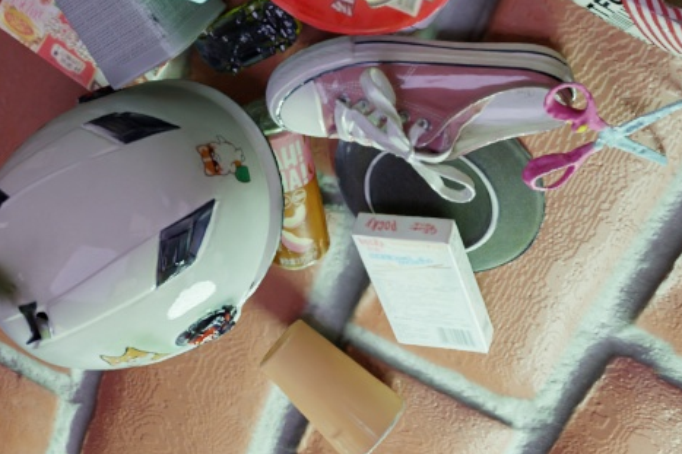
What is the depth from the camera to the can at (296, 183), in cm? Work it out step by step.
Edges: (259, 98), (296, 270)
Actual size across the view: about 14.9 cm
Size in pixels = sqrt((296 - 259)^2 + (270 - 98)^2) = 176 px
Focal length: about 1340 px
Distance = focal length * actual size / size in pixels = 1340 * 14.9 / 176 = 113.4 cm
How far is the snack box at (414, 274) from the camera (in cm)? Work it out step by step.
Edges: (359, 214), (486, 353)
Actual size across the view: about 15.8 cm
Size in pixels = sqrt((486 - 359)^2 + (353 - 214)^2) = 188 px
Distance = focal length * actual size / size in pixels = 1340 * 15.8 / 188 = 112.6 cm
